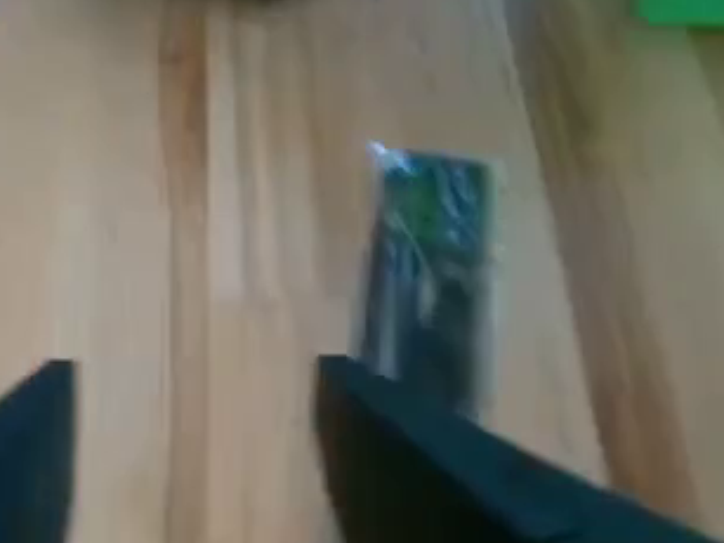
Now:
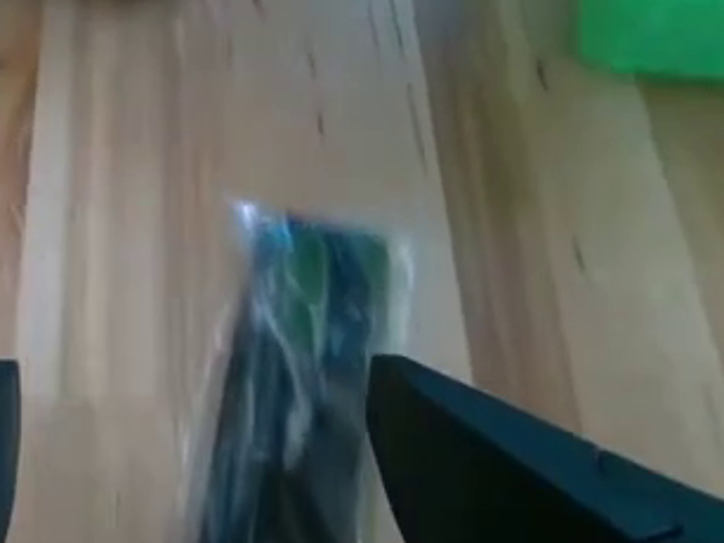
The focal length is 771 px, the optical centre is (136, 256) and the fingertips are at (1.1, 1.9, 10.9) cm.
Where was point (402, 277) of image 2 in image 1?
[499, 189]
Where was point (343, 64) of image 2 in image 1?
[444, 40]
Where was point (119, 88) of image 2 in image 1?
[268, 69]
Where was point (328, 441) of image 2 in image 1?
[452, 308]
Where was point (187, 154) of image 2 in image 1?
[327, 114]
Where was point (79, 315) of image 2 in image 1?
[254, 231]
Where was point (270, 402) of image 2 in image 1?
[406, 281]
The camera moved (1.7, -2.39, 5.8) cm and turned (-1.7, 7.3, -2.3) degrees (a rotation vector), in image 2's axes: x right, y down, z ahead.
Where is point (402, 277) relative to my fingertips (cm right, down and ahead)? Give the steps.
In image 1: (499, 189)
Lens distortion: small
Without the rotation = (499, 189) rotated by (1.7, -7.3, 2.3) degrees = (389, 182)
Parallax in y = 182 - 277 = -95 px
Pixels from centre = 182 - 256 = -74 px
Depth = (focal length · move down - pixels from centre · move ahead) / parallax = (771 · (-2.39) - (-74) · 5.8) / (-95) = (-1842.69 - (-429.2)) / (-95) = -1413.49 / (-95) = 14.9 cm
Right of the camera = (x - centre x) · depth / focal length = (402 - 136) · 14.9 / 771 = 5.1 cm
Down from the camera = (y - centre y) · depth / focal length = (277 - 256) · 14.9 / 771 = 0.4 cm
Offset = (right, down, depth) - fingertips = (5.1, 0.4, 14.9) - (1.1, 1.9, 10.9) = (4.0, -1.5, 4.0) cm
Would closing now pinch that exact spot? no
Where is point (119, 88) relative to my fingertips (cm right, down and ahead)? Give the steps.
In image 1: (268, 69)
Lens distortion: small
Without the rotation = (268, 69) rotated by (1.7, -7.3, 2.3) degrees = (177, 51)
Parallax in x = 177 - 119 = 58 px
Pixels from centre = 177 - 136 = 41 px
Depth = (focal length · move right - pixels from centre · move ahead) / parallax = (771 · 1.7 - 41 · 5.8) / 58 = (1310.7 - 237.8) / 58 = 1072.9 / 58 = 18.5 cm
Right of the camera = (x - centre x) · depth / focal length = (119 - 136) · 18.5 / 771 = -0.4 cm
Down from the camera = (y - centre y) · depth / focal length = (88 - 256) · 18.5 / 771 = -4.0 cm
Offset = (right, down, depth) - fingertips = (-0.4, -4.0, 18.5) - (1.1, 1.9, 10.9) = (-1.5, -5.9, 7.6) cm
Would closing now pinch that exact spot? no
